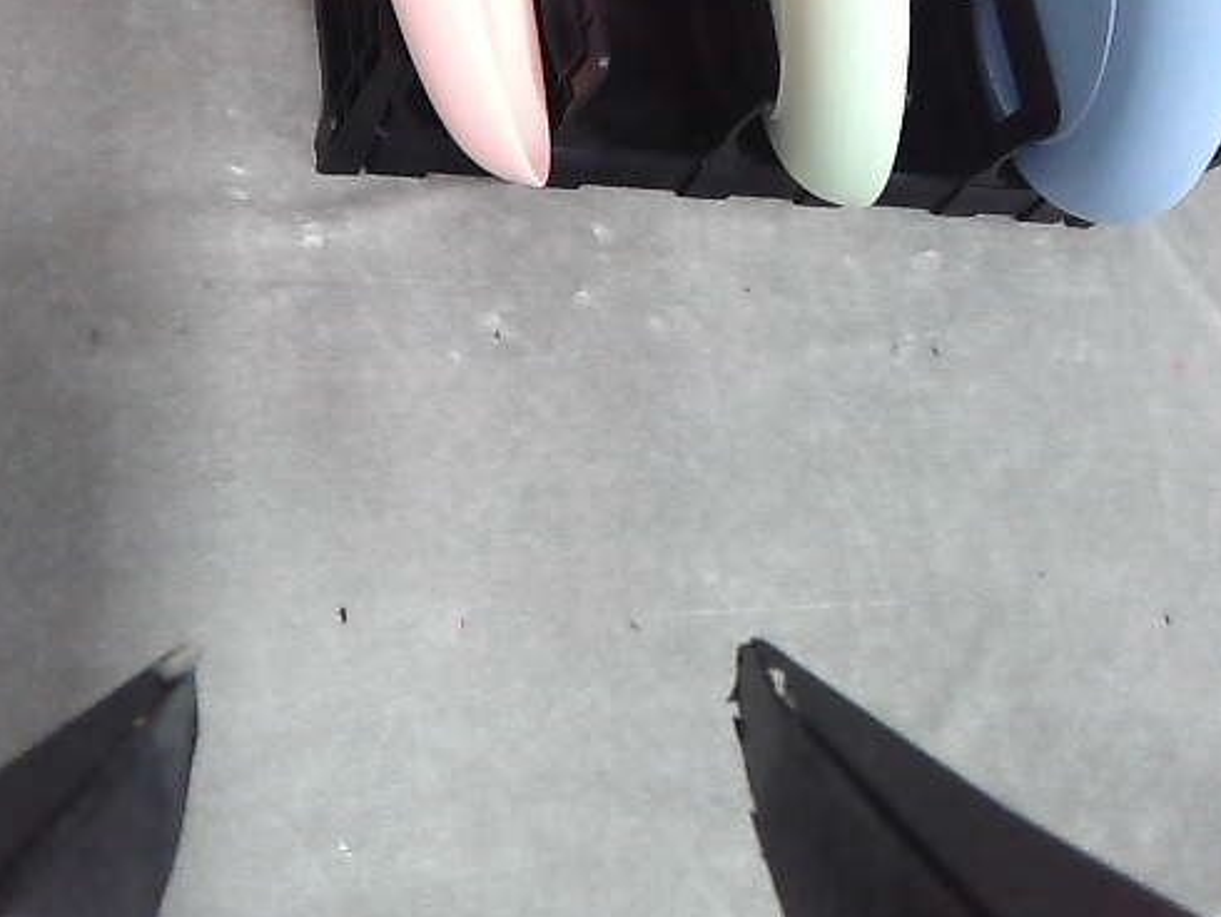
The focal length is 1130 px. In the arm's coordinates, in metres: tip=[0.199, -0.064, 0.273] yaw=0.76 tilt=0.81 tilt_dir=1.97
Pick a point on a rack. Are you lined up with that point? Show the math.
Rack: at (649, 63)
Spot straight below the gripper: (182, 803)
Error right in the image ≈ 0.162 m
Error up in the image ≈ 0.297 m
Image right, in the arm's axes = (cos(yaw), sin(yaw)) = (cos(0.76), sin(0.76)) = (0.725, 0.689)
Image up, in the arm's axes = (-sin(yaw), cos(yaw)) = (-0.689, 0.725)
Move = error right × image right + error up × image up = 0.162 × (0.725, 0.689) + 0.297 × (-0.689, 0.725) = (-0.087, 0.327) m
Target = tip + move = (0.199, -0.064) + (-0.087, 0.327) = (0.112, 0.263) m
Distance to move = √((-0.087)² + 0.327²) = 0.338 m
Lined up (within 0.02 m)? 0.338 ≥ 0.02, so no
